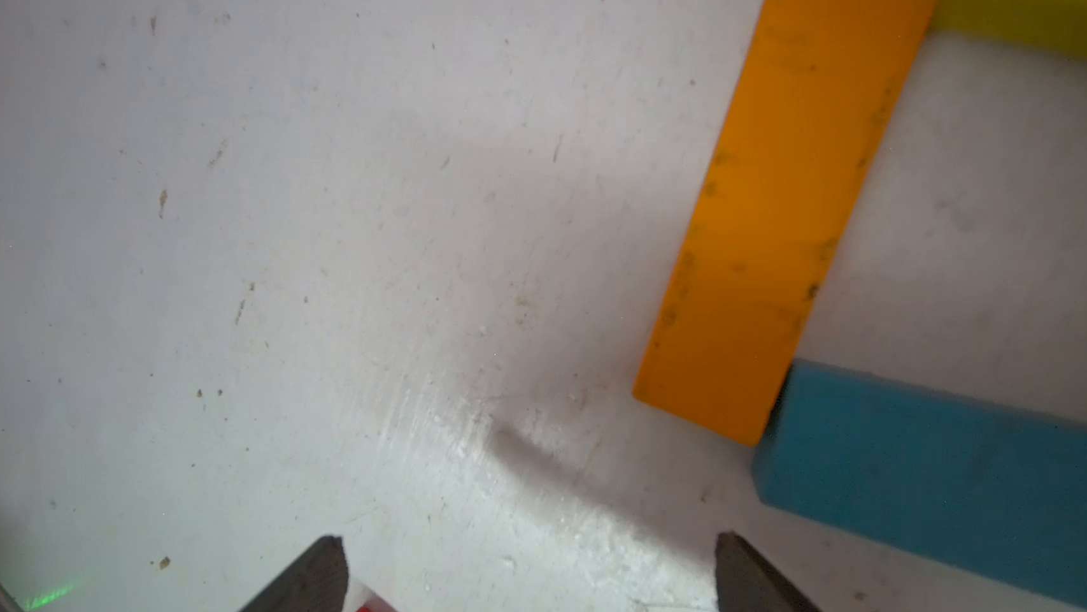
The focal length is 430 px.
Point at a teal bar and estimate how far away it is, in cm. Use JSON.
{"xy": [1015, 495], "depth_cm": 8.1}
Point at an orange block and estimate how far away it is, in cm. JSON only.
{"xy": [841, 30], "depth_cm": 8.4}
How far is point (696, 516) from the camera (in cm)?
11.3
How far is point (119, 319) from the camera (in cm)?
18.3
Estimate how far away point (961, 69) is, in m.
0.090
